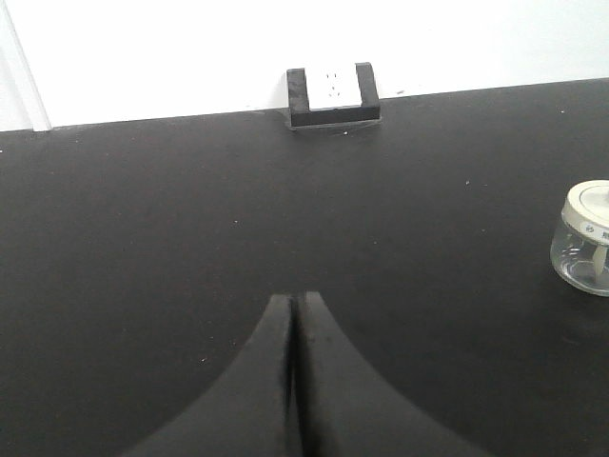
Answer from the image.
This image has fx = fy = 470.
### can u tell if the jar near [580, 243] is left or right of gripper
Right

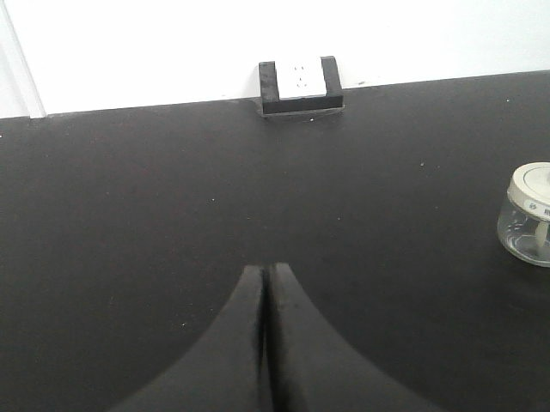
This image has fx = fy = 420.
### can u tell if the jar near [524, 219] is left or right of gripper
Right

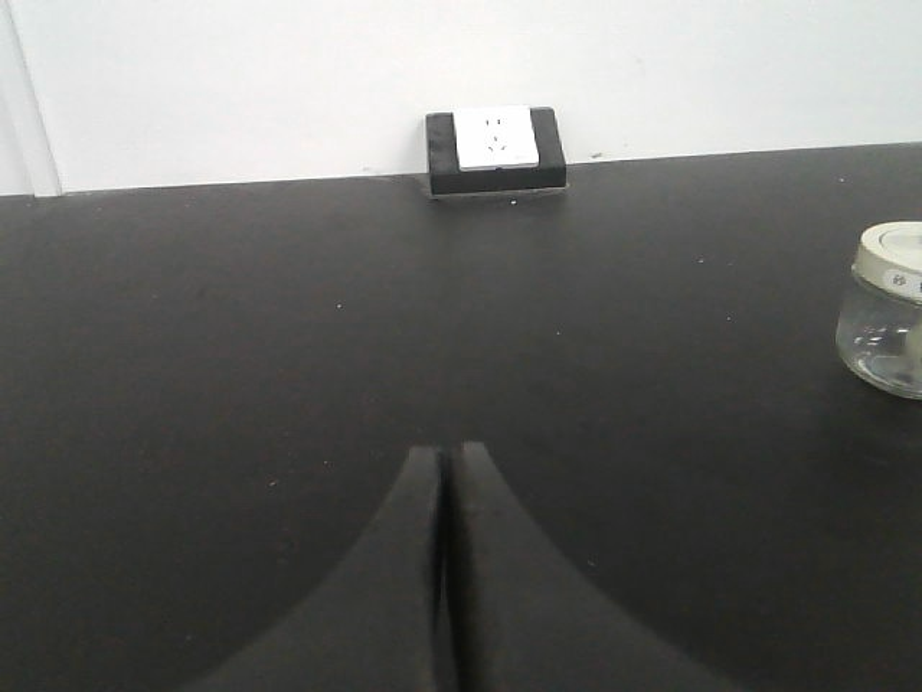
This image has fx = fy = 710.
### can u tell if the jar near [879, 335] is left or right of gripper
Right

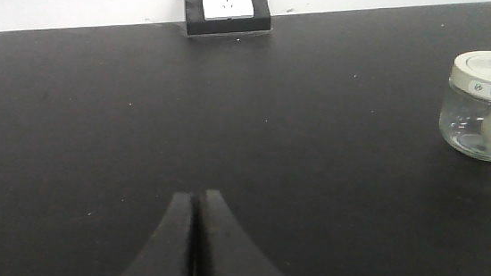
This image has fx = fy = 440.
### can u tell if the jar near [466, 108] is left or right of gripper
Right

